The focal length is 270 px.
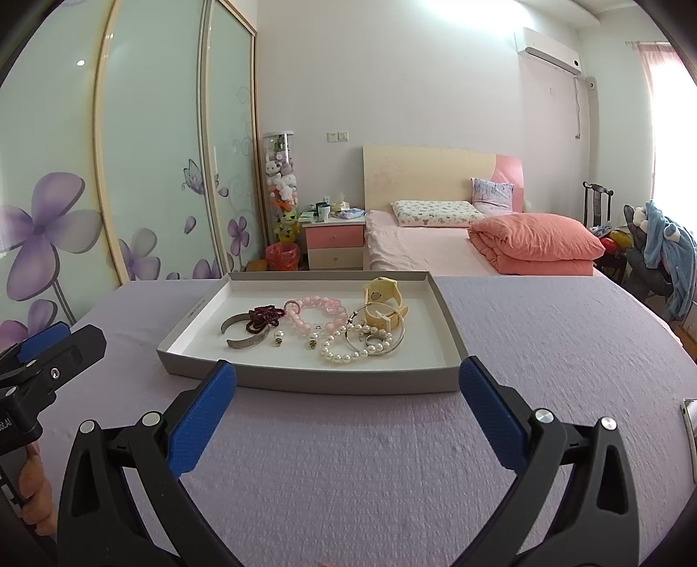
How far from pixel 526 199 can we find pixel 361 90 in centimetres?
182.5

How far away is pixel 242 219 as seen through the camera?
5.971 feet

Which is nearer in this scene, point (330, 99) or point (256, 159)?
point (330, 99)

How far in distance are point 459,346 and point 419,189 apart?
2077 mm

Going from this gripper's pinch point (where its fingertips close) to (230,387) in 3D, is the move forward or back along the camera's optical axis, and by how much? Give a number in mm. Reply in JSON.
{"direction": "back", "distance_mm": 29}

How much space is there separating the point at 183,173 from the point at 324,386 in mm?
1352

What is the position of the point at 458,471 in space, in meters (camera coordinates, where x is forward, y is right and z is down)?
(0.154, 0.084, 0.142)

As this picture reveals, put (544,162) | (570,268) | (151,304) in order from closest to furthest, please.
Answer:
1. (151,304)
2. (570,268)
3. (544,162)

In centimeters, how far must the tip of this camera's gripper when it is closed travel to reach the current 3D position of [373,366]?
15.0

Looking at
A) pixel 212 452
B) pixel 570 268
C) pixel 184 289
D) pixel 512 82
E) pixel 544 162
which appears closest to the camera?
pixel 212 452

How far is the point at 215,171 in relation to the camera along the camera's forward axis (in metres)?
1.377

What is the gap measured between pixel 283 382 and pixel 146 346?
0.232 meters

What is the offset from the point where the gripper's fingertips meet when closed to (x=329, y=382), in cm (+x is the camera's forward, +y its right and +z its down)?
(9.6, -1.8, 5.0)

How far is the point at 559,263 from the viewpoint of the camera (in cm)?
102.9

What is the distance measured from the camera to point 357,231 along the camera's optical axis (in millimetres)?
1972

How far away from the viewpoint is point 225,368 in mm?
100

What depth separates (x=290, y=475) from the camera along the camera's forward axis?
6.36 inches

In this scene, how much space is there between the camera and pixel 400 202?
2.010 metres

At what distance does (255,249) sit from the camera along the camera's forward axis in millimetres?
2095

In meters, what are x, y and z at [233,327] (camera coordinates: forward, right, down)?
(0.334, -0.153, 0.059)

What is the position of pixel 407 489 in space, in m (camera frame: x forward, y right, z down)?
(0.147, 0.042, 0.148)

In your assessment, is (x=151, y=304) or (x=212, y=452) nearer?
(x=212, y=452)

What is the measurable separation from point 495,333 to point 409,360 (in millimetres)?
127

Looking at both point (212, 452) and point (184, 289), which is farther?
point (184, 289)

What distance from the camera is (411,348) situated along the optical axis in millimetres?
291

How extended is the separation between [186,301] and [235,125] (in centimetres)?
172.2

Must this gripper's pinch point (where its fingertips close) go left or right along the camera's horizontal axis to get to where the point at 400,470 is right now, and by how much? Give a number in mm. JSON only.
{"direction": "right", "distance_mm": 38}
